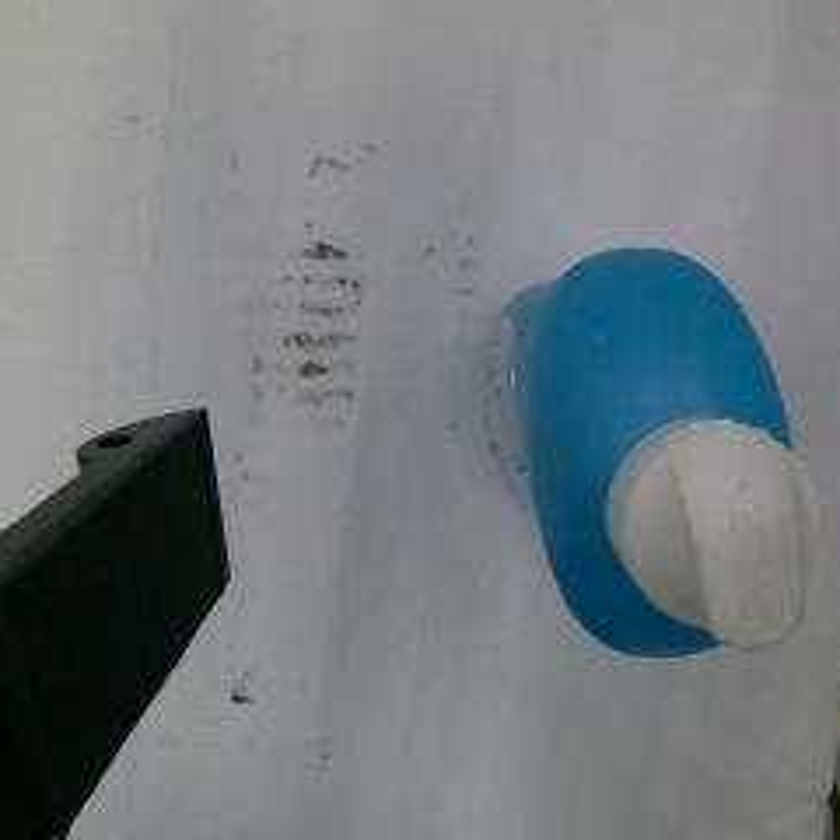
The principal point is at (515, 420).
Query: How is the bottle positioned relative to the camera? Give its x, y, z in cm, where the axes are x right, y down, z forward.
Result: (2.2, 0.8, 11.9)
